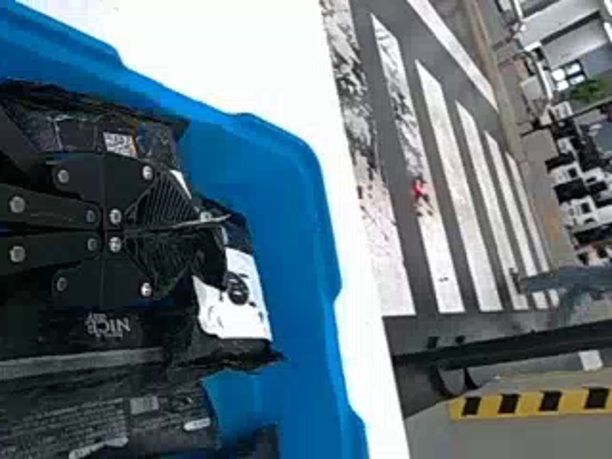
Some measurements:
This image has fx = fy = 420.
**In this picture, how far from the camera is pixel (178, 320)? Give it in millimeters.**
Approximately 232 mm.

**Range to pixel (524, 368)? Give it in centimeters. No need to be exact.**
It's 324 cm away.

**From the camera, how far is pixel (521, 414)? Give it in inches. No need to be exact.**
Approximately 73 in.

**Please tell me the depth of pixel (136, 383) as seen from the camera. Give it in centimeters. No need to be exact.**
21 cm.

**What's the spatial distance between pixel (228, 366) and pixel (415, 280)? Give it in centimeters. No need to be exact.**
About 213 cm apart.

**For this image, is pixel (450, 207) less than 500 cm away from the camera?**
Yes.

